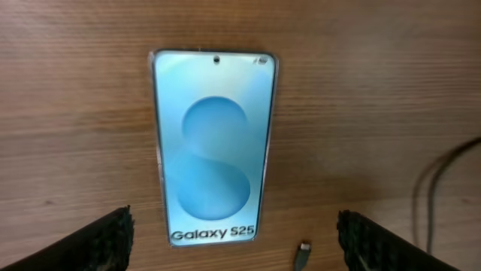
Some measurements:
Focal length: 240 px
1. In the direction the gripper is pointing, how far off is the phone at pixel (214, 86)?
Something like 7 cm.
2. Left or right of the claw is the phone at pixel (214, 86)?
I'm going with left.
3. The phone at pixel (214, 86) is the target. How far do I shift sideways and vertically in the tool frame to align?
It's 1 cm to the left and 4 cm up in the gripper's frame.
